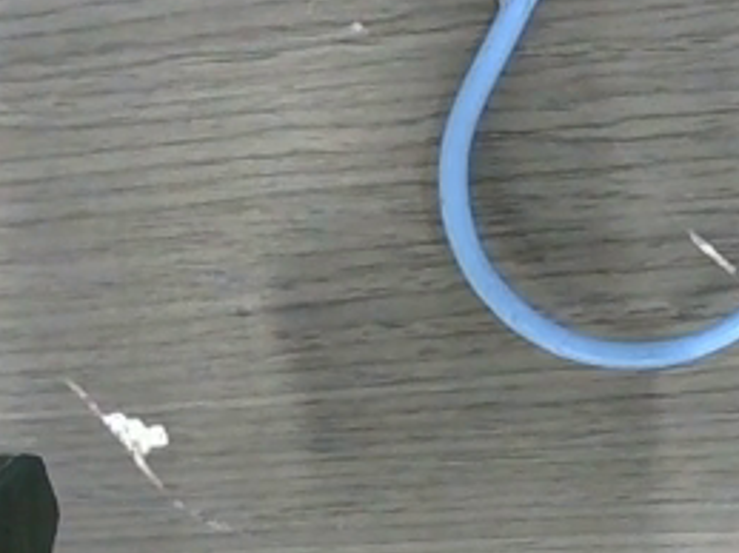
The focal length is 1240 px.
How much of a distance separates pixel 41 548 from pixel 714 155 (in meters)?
0.11

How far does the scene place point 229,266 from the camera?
0.20 m

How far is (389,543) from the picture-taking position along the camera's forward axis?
0.20 m

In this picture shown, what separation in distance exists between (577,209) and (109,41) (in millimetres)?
77

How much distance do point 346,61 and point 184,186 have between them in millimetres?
33

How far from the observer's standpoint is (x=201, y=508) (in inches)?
8.16

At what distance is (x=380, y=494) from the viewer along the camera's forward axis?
0.20m

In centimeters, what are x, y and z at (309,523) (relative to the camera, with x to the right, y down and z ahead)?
(-1.0, 4.1, 20.4)

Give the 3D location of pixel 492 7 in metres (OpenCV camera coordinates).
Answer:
(0.018, -0.039, 0.182)

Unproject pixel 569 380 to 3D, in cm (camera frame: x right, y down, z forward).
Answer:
(3.1, 1.6, 19.0)

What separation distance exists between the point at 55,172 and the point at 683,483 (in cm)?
11.1

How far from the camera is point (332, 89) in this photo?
189mm

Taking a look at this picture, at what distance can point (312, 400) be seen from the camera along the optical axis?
200 millimetres

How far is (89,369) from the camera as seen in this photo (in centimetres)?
20.7

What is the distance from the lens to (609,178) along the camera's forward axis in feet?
0.60

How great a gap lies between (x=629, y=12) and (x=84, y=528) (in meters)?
0.12

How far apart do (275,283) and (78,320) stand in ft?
0.11

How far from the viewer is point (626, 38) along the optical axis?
0.18m
